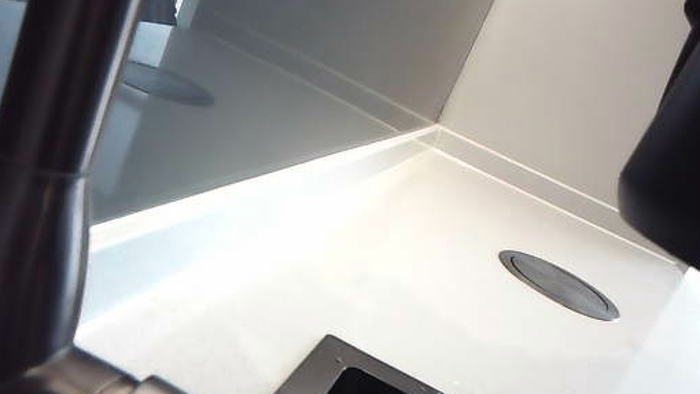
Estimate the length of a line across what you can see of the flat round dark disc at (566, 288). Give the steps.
Real size ≈ 16.4 cm
Edge pixels: (499, 252), (617, 317)
Size in pixels = √((617 - 499)² + (317 - 252)²) = 135 px
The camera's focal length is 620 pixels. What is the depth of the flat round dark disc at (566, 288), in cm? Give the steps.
Distance = focal length × real size / size in pixels = 620 × 16.4 / 135 = 75.3 cm
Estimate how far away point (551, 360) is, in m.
0.553
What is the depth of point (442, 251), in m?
0.717
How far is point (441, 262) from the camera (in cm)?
67.7
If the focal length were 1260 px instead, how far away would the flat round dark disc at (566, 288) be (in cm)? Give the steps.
Distance = focal length × real size / size in pixels = 1260 × 16.4 / 135 = 153.1 cm
